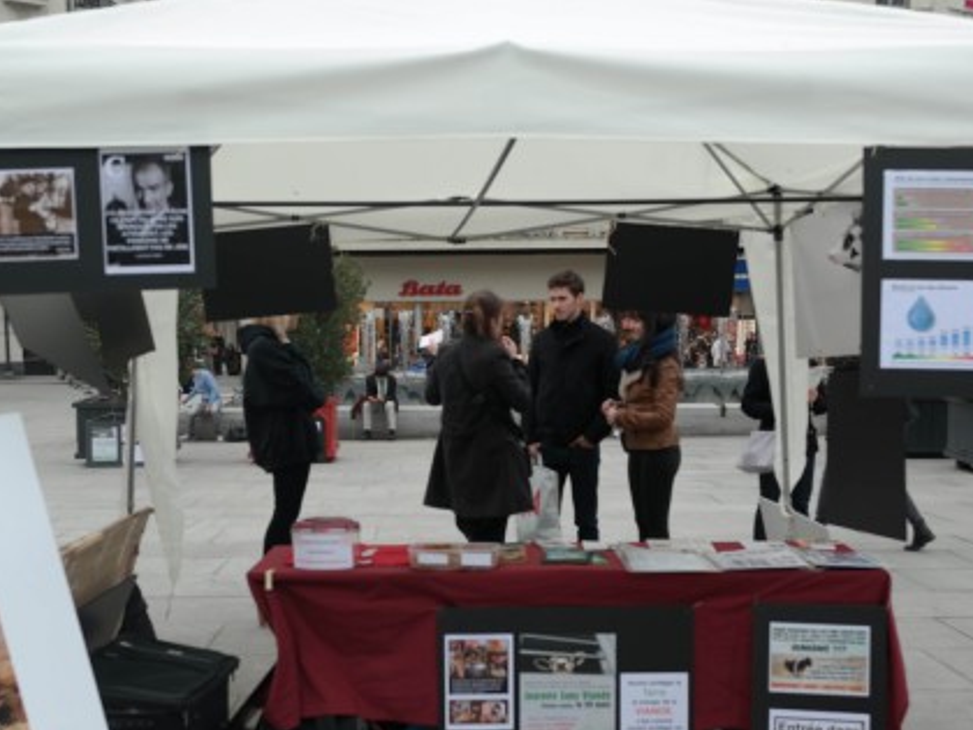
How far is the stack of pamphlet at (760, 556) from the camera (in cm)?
456.2
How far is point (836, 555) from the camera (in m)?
4.566
